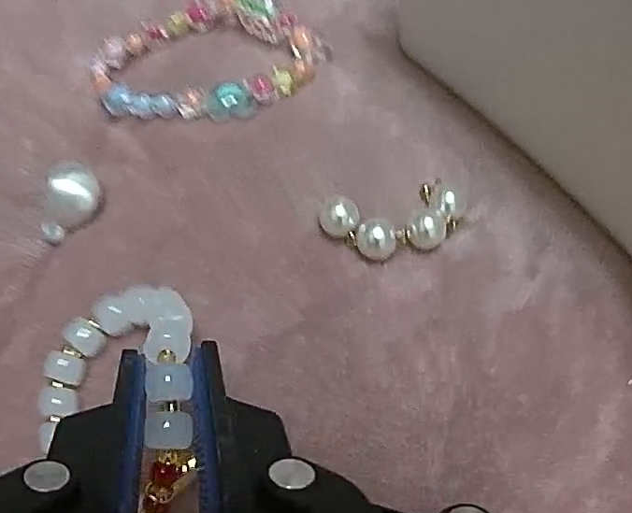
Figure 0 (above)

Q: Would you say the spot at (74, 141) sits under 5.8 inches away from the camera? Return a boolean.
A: false
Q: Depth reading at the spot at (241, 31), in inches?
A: around 8.3 inches
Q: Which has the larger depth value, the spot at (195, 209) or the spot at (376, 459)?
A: the spot at (195, 209)
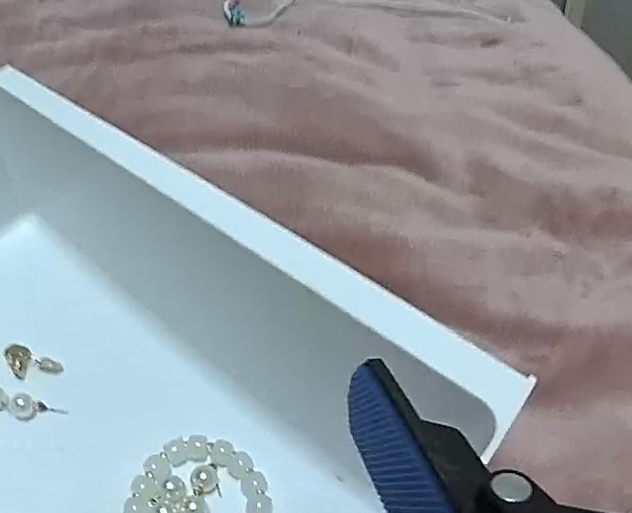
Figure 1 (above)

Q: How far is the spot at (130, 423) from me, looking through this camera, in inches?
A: around 9.4 inches
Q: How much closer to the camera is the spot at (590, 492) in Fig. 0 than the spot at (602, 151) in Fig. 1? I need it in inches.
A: 9.6 inches
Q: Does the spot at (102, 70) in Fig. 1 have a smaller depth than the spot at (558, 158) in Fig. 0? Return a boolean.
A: false
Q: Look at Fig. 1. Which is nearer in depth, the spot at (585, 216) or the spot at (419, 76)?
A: the spot at (585, 216)
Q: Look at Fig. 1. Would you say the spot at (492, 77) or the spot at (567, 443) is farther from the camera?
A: the spot at (492, 77)
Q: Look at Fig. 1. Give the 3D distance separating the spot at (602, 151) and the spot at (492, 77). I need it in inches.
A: around 4.7 inches
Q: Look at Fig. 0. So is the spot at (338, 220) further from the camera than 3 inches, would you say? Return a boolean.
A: true
